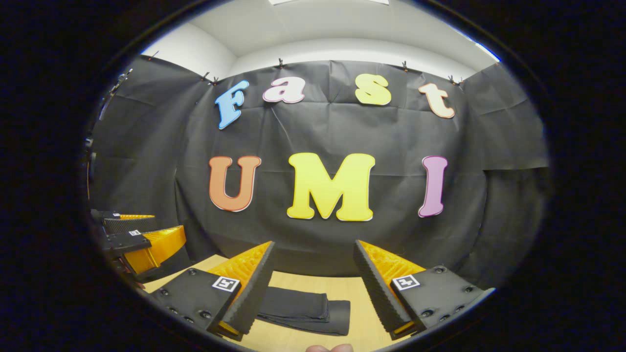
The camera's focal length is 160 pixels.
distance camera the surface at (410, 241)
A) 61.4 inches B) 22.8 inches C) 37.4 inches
B) 22.8 inches
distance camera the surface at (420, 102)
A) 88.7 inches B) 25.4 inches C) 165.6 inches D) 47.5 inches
B) 25.4 inches
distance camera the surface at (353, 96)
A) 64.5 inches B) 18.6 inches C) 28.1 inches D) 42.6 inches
C) 28.1 inches
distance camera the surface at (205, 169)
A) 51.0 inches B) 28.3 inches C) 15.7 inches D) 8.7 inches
B) 28.3 inches
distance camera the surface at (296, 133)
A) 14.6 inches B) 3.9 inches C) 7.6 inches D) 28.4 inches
D) 28.4 inches
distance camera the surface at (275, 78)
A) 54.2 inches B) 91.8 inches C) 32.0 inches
C) 32.0 inches
